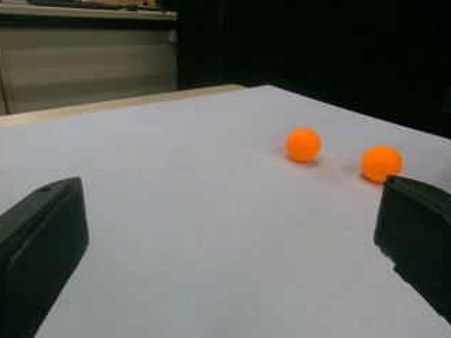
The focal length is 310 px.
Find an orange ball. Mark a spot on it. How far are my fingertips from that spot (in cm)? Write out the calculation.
Where the fingertips would meet: pixel (226, 189), depth ≈ 11.4 cm
Orange ball: pixel (381, 158), depth ≈ 32.1 cm
Forward = object depth - fingertip depth = 32.1 - 11.4 = 20.7 cm
Right of the fingertips ≈ 18.1 cm
Down from the fingertips ≈ -1.9 cm
Distance = √(forward² + right² + down²) = √(20.7² + 18.1² + (-1.9)²) = 27.6 cm
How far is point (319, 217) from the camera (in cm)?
27.4
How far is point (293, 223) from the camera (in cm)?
26.4
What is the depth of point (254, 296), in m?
0.195
